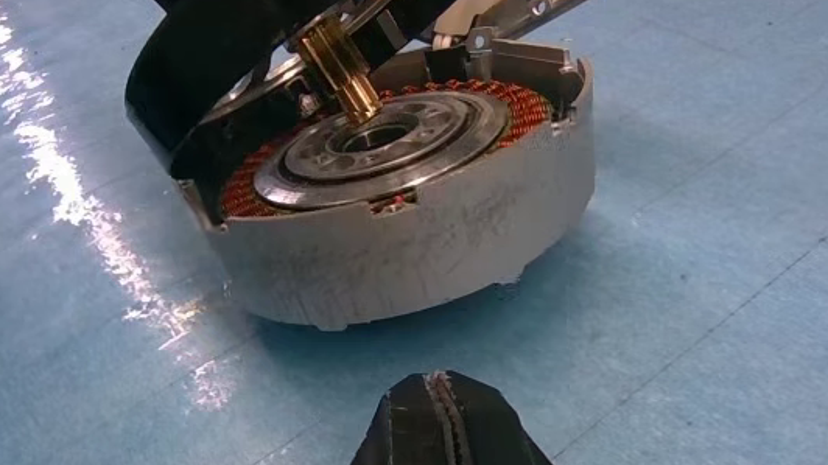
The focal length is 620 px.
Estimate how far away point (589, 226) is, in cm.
16.4
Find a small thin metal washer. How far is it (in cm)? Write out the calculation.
Pixel: (427, 134)
Opposite edges: (255, 189), (508, 111)
Span in the image = sqrt((508 - 255)**2 + (189 - 111)**2) = 265 px
Physical span ~ 6.1 cm
Depth = focal length * physical span / span in the image = 620 * 6.1 / 265 = 14.3 cm
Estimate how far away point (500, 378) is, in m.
0.13
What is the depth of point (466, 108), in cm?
14.5
